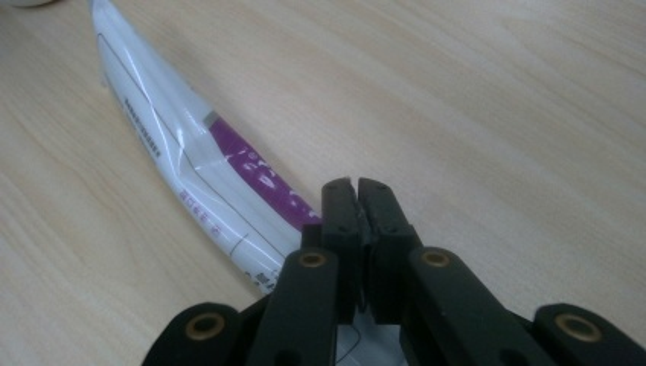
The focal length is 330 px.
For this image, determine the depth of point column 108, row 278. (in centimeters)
13.6 cm
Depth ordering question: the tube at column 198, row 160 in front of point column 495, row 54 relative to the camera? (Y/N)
Y
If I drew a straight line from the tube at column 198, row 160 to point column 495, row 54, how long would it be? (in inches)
5.5 in
